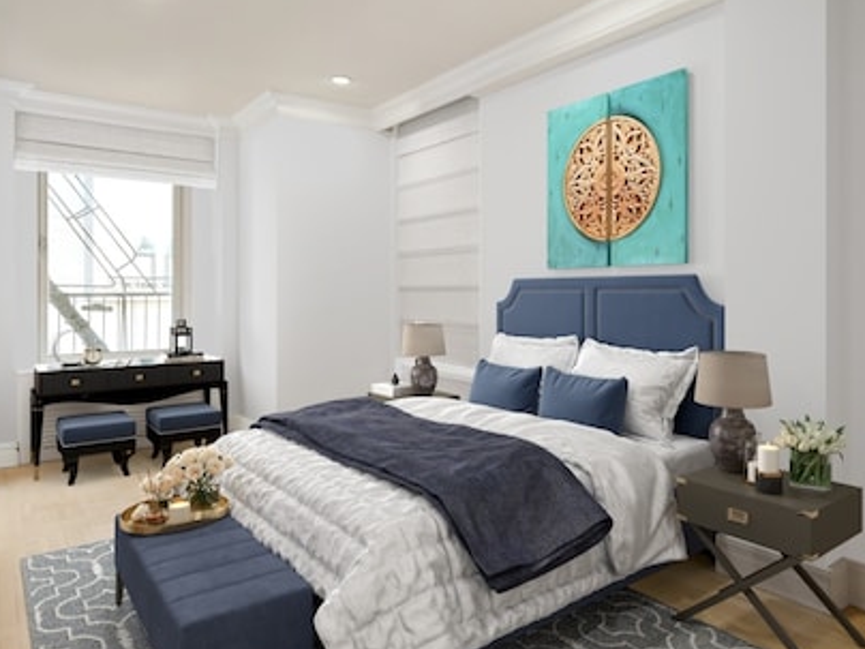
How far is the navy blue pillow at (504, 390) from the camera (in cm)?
367.2
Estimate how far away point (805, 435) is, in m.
2.426
